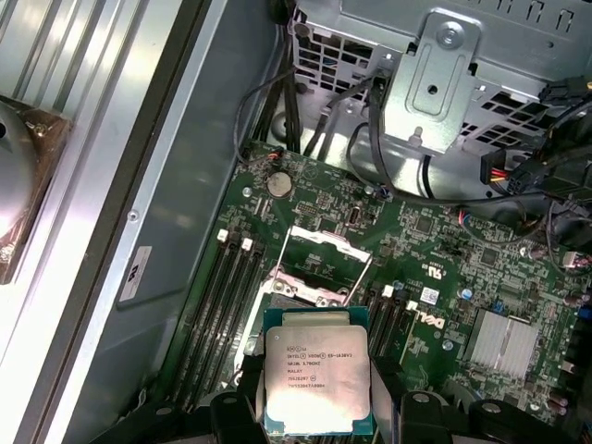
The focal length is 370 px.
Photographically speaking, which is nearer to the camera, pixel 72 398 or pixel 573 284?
pixel 72 398

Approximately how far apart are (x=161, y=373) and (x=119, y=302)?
0.137 m

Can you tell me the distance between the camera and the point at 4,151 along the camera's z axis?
11.67 inches

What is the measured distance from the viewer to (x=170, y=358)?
0.296 meters

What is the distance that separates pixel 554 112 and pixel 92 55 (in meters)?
0.378

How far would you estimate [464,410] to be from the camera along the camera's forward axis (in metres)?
0.235

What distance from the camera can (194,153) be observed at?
211mm

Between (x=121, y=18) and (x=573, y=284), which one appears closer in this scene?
(x=573, y=284)

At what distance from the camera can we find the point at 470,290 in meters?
0.295

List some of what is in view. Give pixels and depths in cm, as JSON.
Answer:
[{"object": "silver cpu cover", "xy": [326, 242], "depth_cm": 30.0}]

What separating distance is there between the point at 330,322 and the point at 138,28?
13.07 inches

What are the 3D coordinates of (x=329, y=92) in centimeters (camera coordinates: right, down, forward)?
(2.9, -11.6, 31.7)

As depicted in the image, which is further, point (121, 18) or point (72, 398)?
point (121, 18)

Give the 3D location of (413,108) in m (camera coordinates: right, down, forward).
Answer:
(0.072, -0.072, 0.223)

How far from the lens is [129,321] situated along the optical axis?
20.9 centimetres

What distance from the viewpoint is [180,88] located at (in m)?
0.158

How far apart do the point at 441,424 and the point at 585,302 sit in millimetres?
283

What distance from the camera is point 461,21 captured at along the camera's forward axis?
8.84 inches
